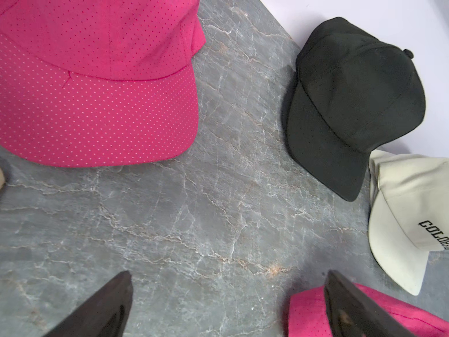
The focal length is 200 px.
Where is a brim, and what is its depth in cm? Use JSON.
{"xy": [401, 260], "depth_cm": 34.1}
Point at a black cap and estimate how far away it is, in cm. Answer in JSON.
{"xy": [359, 103], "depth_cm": 26.5}
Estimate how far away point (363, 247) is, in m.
0.330
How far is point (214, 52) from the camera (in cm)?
26.8
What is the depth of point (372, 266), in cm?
33.1
